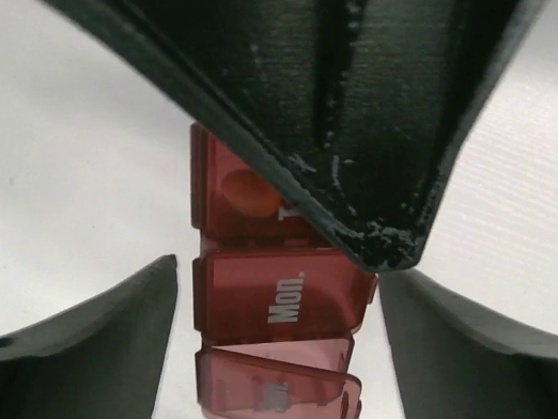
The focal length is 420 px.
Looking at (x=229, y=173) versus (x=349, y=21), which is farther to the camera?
(x=229, y=173)

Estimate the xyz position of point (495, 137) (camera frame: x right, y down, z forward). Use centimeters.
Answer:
(14.7, -4.9, 28.1)

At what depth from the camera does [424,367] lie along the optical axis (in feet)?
0.322

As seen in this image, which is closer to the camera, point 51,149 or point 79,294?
point 51,149

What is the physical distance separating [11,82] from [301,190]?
46.3cm

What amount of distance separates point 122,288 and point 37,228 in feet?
1.314

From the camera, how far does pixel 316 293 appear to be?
112 mm

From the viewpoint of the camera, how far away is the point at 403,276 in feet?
0.396

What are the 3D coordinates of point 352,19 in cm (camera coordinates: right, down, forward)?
(1.0, -2.6, 5.7)

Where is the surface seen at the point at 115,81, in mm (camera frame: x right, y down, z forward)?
(-147, -115, 378)

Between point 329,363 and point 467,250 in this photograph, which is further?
point 467,250

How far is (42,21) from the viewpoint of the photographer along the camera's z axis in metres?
0.392

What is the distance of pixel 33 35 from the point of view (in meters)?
0.399

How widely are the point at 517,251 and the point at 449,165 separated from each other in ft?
0.851

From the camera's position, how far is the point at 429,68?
0.064 m

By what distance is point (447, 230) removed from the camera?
304 millimetres

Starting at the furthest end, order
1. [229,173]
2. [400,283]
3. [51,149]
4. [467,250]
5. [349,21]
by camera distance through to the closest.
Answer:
[51,149] → [467,250] → [400,283] → [229,173] → [349,21]

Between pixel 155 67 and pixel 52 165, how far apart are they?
0.432 metres

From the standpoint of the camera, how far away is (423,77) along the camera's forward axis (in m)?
0.064

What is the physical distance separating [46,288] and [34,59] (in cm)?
24.2

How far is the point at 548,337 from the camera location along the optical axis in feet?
0.253

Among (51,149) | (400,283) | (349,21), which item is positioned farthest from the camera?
(51,149)

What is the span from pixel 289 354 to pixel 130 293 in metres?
0.047
